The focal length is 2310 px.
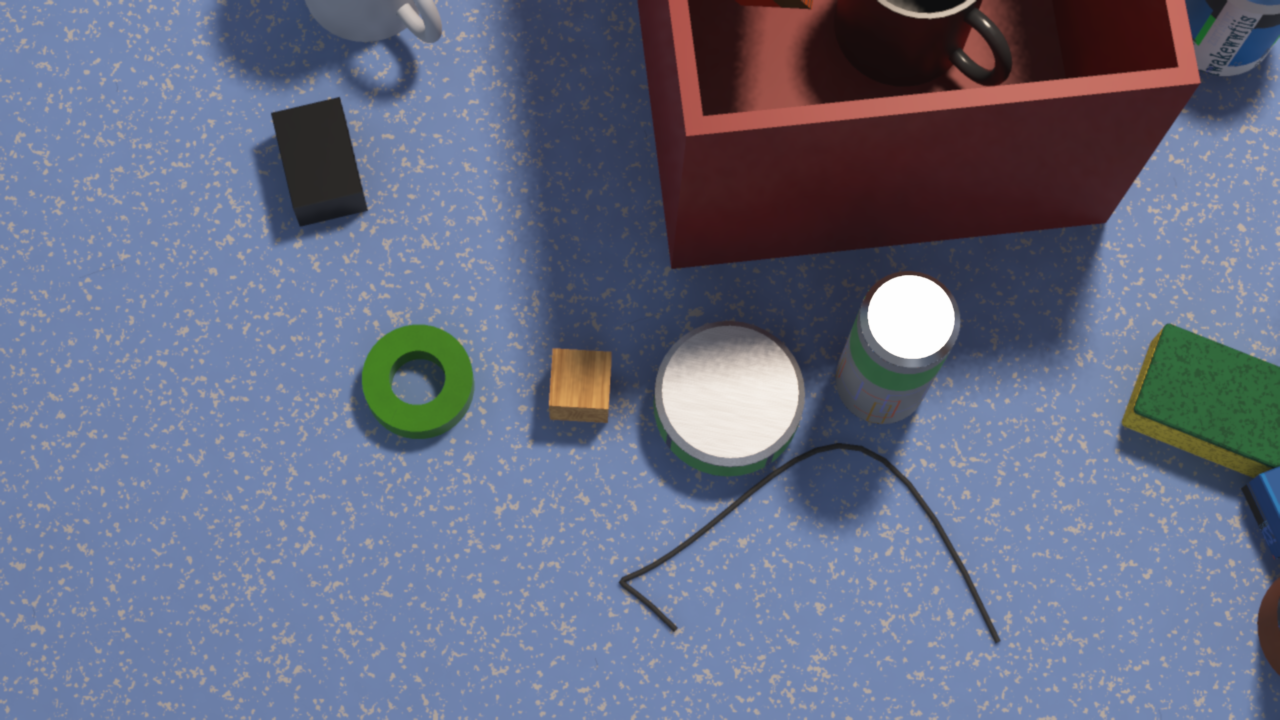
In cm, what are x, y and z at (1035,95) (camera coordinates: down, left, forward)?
(-13.2, -19.8, 115.4)

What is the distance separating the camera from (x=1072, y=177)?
1.279 m

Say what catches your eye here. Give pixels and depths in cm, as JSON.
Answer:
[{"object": "sponge", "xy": [1208, 401], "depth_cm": 130.4}]

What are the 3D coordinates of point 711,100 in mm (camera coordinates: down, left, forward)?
(-155, -43, 1382)

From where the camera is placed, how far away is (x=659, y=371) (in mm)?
1308

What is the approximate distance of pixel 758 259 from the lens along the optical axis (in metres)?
1.359

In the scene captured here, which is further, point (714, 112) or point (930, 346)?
point (714, 112)

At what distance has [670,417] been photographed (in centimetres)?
129.7

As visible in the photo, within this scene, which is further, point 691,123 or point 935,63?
point 935,63

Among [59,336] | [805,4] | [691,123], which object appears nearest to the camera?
[691,123]

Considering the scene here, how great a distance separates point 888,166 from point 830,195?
47mm

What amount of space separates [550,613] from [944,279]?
30.4cm

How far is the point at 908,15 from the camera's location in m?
1.289

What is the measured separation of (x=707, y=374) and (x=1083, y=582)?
0.245 m

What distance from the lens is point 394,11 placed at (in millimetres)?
1362

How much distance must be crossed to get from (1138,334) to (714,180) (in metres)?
0.299

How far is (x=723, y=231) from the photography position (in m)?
1.299

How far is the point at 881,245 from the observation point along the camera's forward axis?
1.360m
